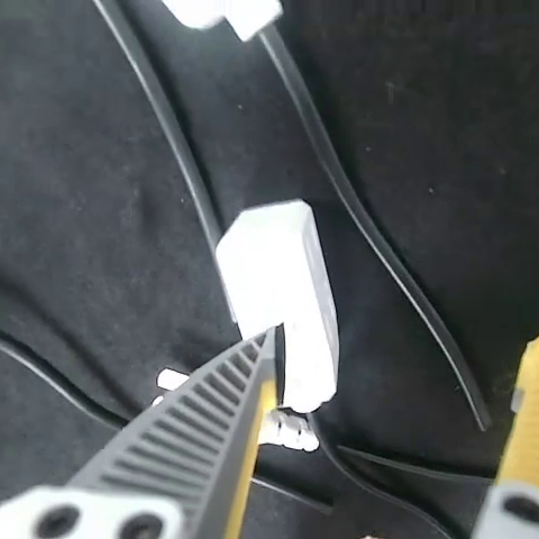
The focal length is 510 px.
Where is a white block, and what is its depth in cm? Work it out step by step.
Position in the image: (281, 292)
Edge pixels: (257, 207), (306, 412)
Apparent span = sqrt((306 - 257)**2 + (412 - 207)**2) = 211 px
Actual span ~ 5.6 cm
Depth = focal length * actual span / apparent span = 510 * 5.6 / 211 = 13.5 cm
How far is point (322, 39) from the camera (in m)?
0.13
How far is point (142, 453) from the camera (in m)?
0.09
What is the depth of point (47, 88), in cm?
13.2
